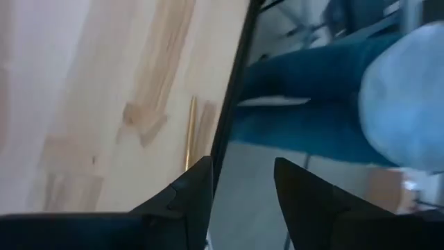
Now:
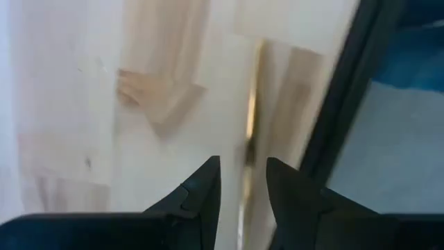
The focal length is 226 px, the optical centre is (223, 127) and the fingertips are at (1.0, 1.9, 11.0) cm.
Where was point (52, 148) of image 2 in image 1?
[70, 150]
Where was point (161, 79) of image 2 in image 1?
[148, 109]
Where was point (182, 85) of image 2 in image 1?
[158, 114]
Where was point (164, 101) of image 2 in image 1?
[148, 122]
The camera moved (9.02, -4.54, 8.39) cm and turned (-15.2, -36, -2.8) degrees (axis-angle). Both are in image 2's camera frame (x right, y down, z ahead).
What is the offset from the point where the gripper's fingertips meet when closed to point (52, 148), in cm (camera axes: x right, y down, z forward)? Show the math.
Match in image 1: (70, 150)
Lens distortion: small
Without the rotation = (70, 150) rotated by (15.2, 36, 2.8) degrees = (231, 86)
Parallax in x = 231 - 52 = 179 px
Pixels from centre = 231 - 223 = 8 px
Depth = (focal length * move right - pixels from centre * move ahead) / parallax = (226 * 9.02 - 8 * 8.39) / 179 = (2038.52 - 67.12) / 179 = 1971.4 / 179 = 11.0 cm
Right of the camera: about -8.5 cm
Down from the camera: about 1.0 cm
Offset = (right, down, depth) - fingertips = (-8.5, 1.0, 11.0) - (1.0, 1.9, 11.0) = (-9.5, -0.9, 0.0) cm
Between the fingers? no
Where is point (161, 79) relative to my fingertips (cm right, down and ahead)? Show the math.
Match in image 1: (148, 109)
Lens distortion: small
Without the rotation = (148, 109) rotated by (15.2, 36, 2.8) degrees = (298, 44)
Parallax in x = 298 - 161 = 137 px
Pixels from centre = 298 - 223 = 75 px
Depth = (focal length * move right - pixels from centre * move ahead) / parallax = (226 * 9.02 - 75 * 8.39) / 137 = (2038.52 - 629.25) / 137 = 1409.27 / 137 = 10.3 cm
Right of the camera = (x - centre x) * depth / focal length = (161 - 223) * 10.3 / 226 = -2.8 cm
Down from the camera = (y - centre y) * depth / focal length = (79 - 127) * 10.3 / 226 = -2.2 cm
Offset = (right, down, depth) - fingertips = (-2.8, -2.2, 10.3) - (1.0, 1.9, 11.0) = (-3.8, -4.1, -0.7) cm
Between the fingers? no
